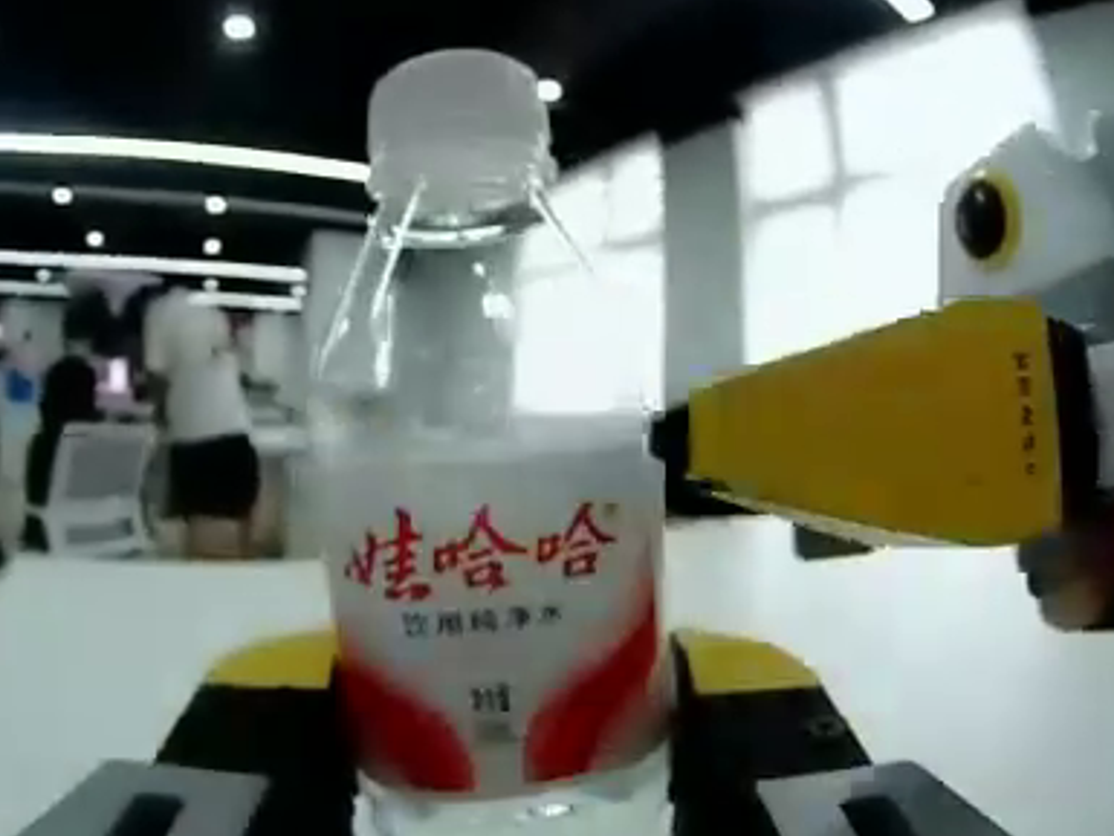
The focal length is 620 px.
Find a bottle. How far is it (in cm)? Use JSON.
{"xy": [490, 533], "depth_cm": 7.4}
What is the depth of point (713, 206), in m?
3.090
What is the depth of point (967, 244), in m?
0.133
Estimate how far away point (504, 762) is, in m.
0.072
